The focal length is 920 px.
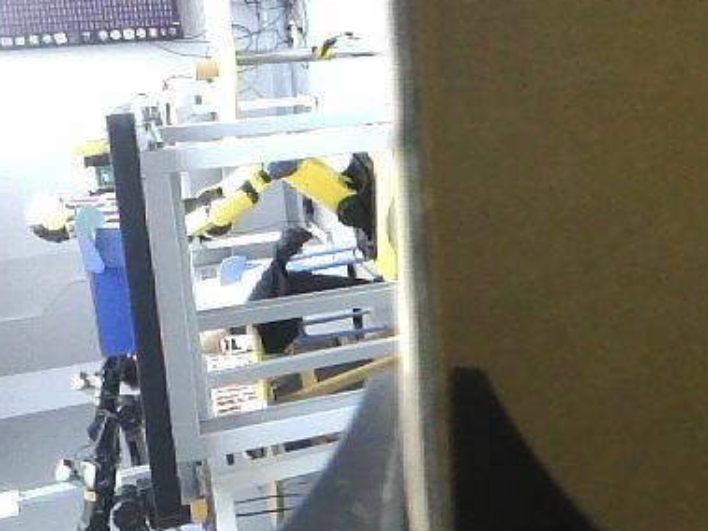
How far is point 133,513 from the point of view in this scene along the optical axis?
6.241 feet

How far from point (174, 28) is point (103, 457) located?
3.106 m

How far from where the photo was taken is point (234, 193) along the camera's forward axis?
392.9 cm

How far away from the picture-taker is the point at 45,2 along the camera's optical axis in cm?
443.5

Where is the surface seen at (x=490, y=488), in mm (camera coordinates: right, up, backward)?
(13, -21, -87)

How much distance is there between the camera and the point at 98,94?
15.211ft

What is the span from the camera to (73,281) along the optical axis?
16.057ft

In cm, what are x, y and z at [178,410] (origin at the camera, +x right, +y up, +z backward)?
(-30.7, -25.4, -169.0)

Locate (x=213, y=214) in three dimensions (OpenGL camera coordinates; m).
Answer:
(-0.592, 0.221, -3.969)

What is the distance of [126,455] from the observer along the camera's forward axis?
1.977 metres

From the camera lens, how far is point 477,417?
0.333 ft

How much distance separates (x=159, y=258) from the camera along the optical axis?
1600mm

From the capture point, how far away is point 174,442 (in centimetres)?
169.8
